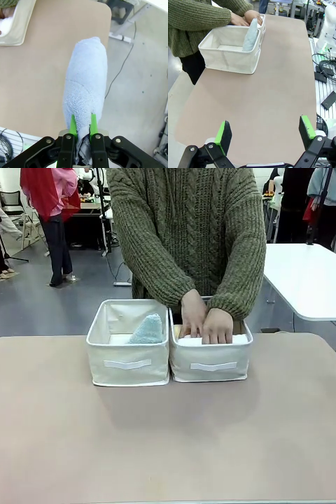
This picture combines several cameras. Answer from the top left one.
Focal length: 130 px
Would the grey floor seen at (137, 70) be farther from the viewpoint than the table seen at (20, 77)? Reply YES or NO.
YES
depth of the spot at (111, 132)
The depth is 1.47 m.
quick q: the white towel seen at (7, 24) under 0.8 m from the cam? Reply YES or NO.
YES
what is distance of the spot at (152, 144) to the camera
It's 1.57 m away.
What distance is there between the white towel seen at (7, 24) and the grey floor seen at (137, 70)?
Straight line: 1.47 m.
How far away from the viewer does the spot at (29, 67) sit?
Approximately 0.45 m.
